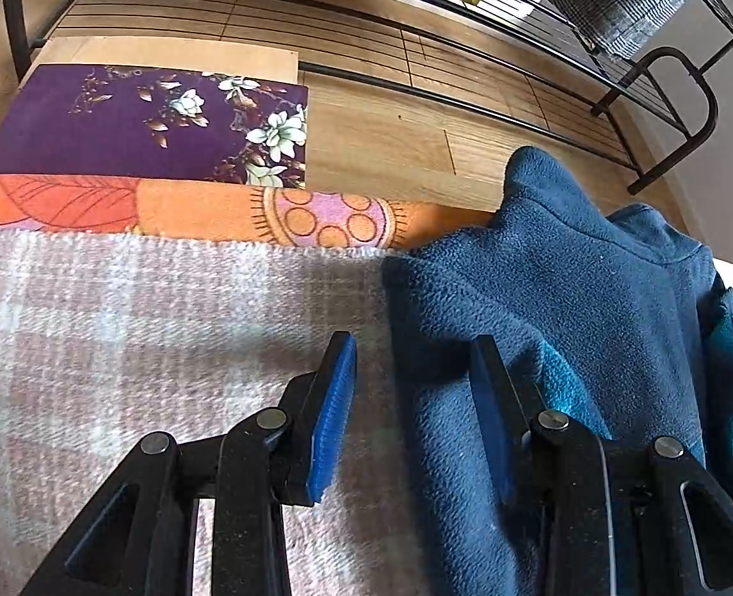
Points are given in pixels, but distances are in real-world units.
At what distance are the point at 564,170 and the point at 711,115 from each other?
0.904 m

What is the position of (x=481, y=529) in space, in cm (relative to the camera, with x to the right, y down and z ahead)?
(3.3, 7.4, 10.4)

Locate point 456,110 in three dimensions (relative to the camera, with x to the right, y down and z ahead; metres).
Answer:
(0.171, -0.361, 0.685)

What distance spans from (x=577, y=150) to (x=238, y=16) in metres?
0.812

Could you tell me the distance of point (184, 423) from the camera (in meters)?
0.101

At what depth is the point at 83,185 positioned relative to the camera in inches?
4.63

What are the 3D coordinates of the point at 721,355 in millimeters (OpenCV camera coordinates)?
(206, 44, 161)

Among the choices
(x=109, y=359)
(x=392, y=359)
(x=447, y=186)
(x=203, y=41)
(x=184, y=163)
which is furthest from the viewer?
(x=447, y=186)

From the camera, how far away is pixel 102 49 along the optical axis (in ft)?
1.045

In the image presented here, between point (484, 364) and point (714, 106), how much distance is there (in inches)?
40.61

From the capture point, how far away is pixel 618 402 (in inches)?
5.31

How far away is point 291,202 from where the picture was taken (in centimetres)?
14.4

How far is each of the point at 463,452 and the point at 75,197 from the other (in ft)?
0.526

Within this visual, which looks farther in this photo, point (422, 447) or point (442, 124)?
point (442, 124)

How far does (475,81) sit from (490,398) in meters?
0.829

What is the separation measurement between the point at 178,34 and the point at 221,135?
40.1 centimetres

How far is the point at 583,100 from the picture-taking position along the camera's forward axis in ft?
2.980

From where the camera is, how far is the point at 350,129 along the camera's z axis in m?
0.569

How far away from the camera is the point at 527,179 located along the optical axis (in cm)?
16.0

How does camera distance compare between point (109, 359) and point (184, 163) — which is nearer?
point (109, 359)

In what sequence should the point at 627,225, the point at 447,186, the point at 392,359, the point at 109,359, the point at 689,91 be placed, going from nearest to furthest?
the point at 109,359, the point at 392,359, the point at 627,225, the point at 447,186, the point at 689,91

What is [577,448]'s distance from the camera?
0.065m

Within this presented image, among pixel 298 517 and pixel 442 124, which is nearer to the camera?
pixel 298 517
